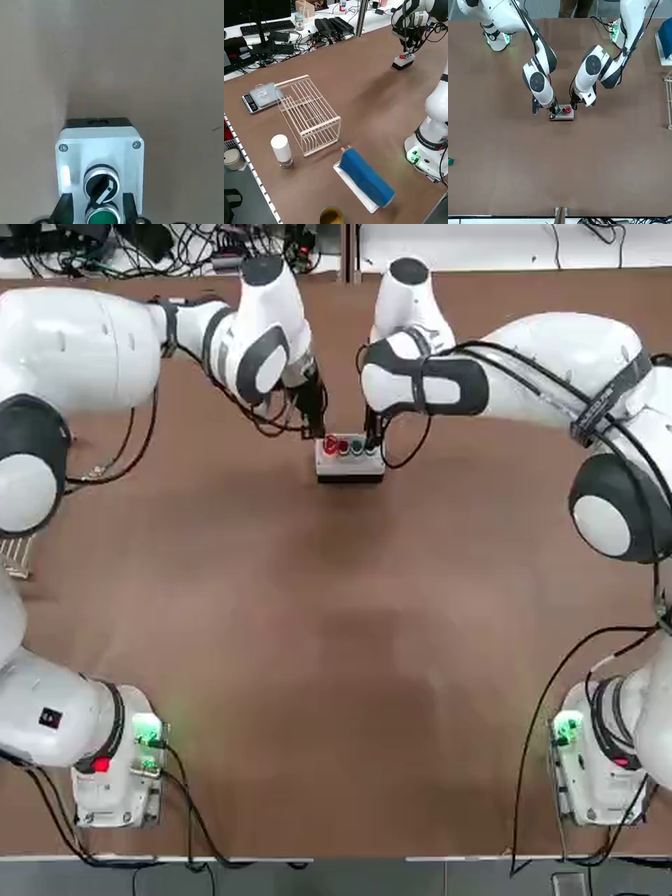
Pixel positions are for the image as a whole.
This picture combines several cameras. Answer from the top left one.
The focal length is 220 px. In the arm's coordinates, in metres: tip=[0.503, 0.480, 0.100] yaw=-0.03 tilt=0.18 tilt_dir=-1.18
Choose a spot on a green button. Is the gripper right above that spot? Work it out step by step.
Green button: pixel (101, 221)
Where the gripper would land: (99, 201)
Offset right in the image ≈ 0.002 m
Offset up in the image ≈ -0.027 m
Image right, in the arm's axes = (cos(yaw), sin(yaw)) = (cos(-0.03), sin(-0.03)) = (1.000, -0.030)
Image up, in the arm's axes = (-sin(yaw), cos(yaw)) = (0.030, 1.000)
Move = offset right × image right + offset up × image up = 0.002 × (1.000, -0.030) + (-0.027) × (0.030, 1.000) = (0.001, -0.027) m
Target = tip + move = (0.503, 0.480) + (0.001, -0.027) = (0.504, 0.453) m
Distance to move = √(0.001² + (-0.027)²) = 0.027 m
Lined up (within 0.02 m)? 0.027 ≥ 0.02, so no
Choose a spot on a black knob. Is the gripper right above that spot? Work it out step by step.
Black knob: pixel (100, 186)
Where the gripper would land: (99, 201)
Offset right in the image ≈ 0.002 m
Offset up in the image ≈ 0.007 m
Image right, in the arm's axes = (cos(yaw), sin(yaw)) = (cos(-0.03), sin(-0.03)) = (1.000, -0.030)
Image up, in the arm's axes = (-sin(yaw), cos(yaw)) = (0.030, 1.000)
Move = offset right × image right + offset up × image up = 0.002 × (1.000, -0.030) + 0.007 × (0.030, 1.000) = (0.002, 0.007) m
Target = tip + move = (0.503, 0.480) + (0.002, 0.007) = (0.505, 0.487) m
Distance to move = √(0.002² + 0.007²) = 0.007 m
Lined up (within 0.02 m)? 0.007 < 0.02, so yes
